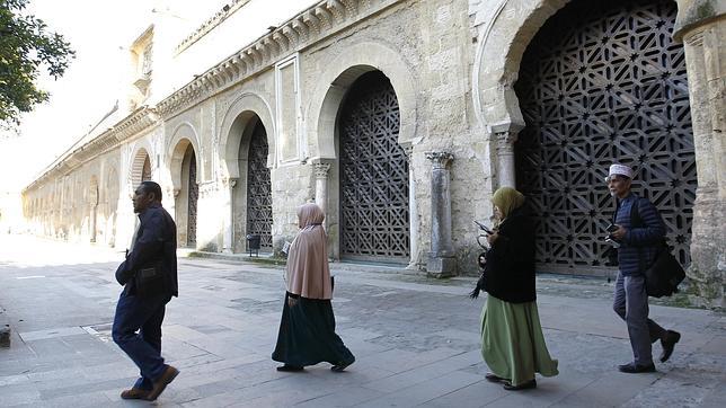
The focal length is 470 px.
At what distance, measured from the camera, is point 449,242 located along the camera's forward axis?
338 inches

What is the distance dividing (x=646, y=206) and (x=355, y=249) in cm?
906

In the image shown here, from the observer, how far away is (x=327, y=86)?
38.3ft

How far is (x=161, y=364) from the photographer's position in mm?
2980

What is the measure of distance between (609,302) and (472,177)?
3285mm

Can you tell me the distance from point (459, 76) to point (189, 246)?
15750 millimetres

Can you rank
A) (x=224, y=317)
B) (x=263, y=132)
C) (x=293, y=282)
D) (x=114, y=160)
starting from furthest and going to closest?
(x=114, y=160) > (x=263, y=132) > (x=224, y=317) > (x=293, y=282)

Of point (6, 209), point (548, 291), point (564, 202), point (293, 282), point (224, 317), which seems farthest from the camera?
point (6, 209)

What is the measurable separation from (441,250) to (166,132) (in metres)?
15.7

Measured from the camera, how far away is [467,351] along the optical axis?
3934mm

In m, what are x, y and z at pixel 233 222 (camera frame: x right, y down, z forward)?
(-4.45, 0.64, 16.02)

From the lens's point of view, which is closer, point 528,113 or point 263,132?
point 528,113

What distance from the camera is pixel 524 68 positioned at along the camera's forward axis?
339 inches

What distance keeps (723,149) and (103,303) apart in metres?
8.46

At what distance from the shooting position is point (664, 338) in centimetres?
330

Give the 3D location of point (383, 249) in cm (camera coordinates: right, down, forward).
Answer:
(50, 109, 1112)

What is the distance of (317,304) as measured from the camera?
357 cm

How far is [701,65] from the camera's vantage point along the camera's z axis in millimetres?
5383

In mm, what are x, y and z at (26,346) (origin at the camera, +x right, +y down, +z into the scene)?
(-3236, 1371, 4473)

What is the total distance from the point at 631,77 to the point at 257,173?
38.8ft

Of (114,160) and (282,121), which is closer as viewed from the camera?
(282,121)

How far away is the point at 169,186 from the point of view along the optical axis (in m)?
19.8

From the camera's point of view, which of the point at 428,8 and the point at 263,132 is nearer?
the point at 428,8
